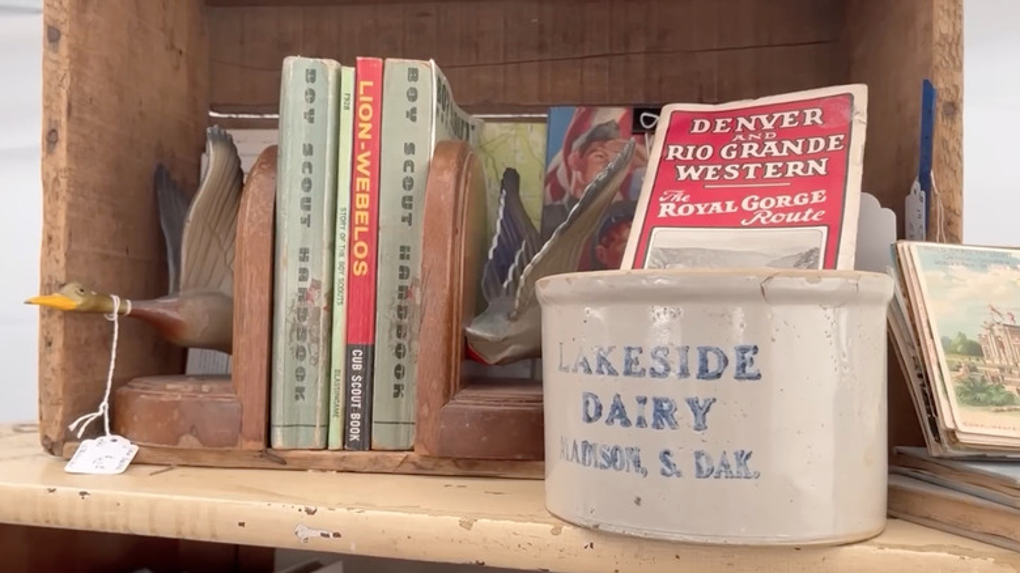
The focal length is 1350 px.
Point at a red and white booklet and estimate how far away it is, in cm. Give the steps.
Location: (753, 183)
Edge pixels: (630, 228), (863, 147)
Apparent size = sqrt((863 - 630)**2 + (228 - 147)**2) = 247 px
Actual size ~ 12.5 cm
Depth = focal length * actual size / apparent size = 1350 * 12.5 / 247 = 68.3 cm
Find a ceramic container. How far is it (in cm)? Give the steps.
Location: (718, 403)
Edge pixels: (545, 390), (885, 416)
Apparent size = sqrt((885 - 545)**2 + (416 - 390)**2) = 341 px
Actual size ~ 14.1 cm
Depth = focal length * actual size / apparent size = 1350 * 14.1 / 341 = 55.8 cm
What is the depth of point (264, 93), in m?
0.883
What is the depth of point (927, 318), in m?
0.622
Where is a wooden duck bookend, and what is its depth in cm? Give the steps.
Location: (194, 306)
Edge pixels: (173, 445), (220, 128)
Apparent size = sqrt((220 - 173)**2 + (445 - 128)**2) = 320 px
Actual size ~ 17.3 cm
Depth = focal length * actual size / apparent size = 1350 * 17.3 / 320 = 73.0 cm
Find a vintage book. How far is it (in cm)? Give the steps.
Location: (364, 253)
Edge pixels: (356, 449), (368, 60)
Apparent size = sqrt((368 - 356)**2 + (449 - 60)**2) = 389 px
Actual size ~ 20.1 cm
Depth = focal length * actual size / apparent size = 1350 * 20.1 / 389 = 69.8 cm
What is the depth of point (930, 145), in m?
0.660
